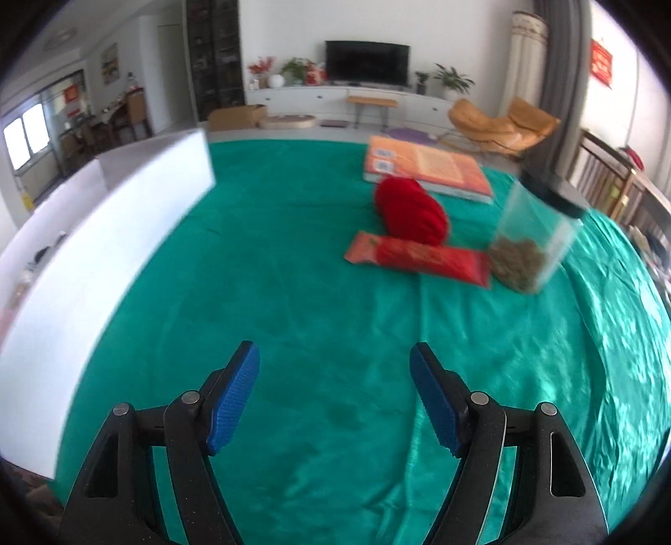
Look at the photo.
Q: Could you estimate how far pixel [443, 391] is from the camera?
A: About 0.074 m.
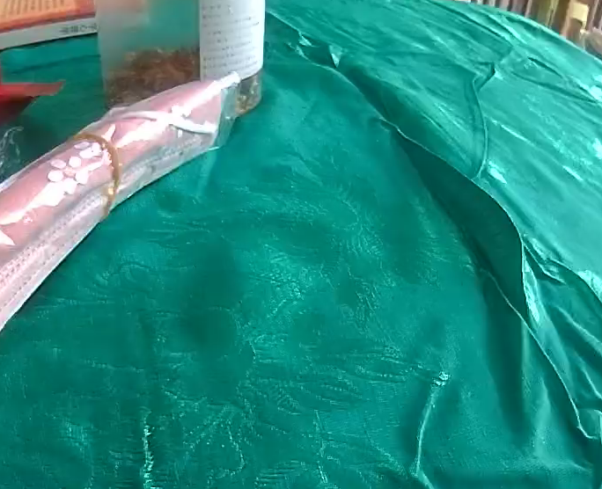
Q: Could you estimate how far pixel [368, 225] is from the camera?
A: About 0.200 m.
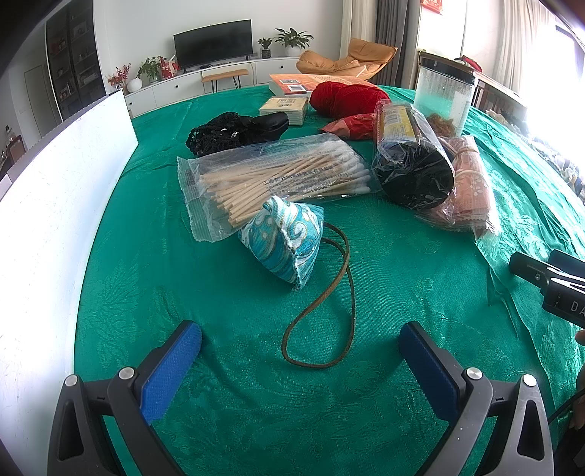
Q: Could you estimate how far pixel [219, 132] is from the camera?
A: About 0.185 m.
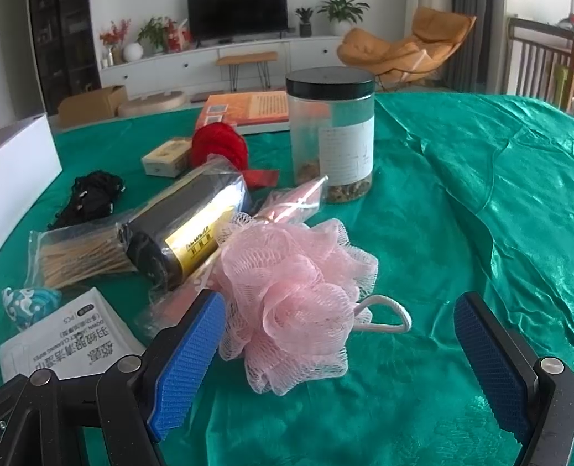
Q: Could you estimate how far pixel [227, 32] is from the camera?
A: About 2.487 m.
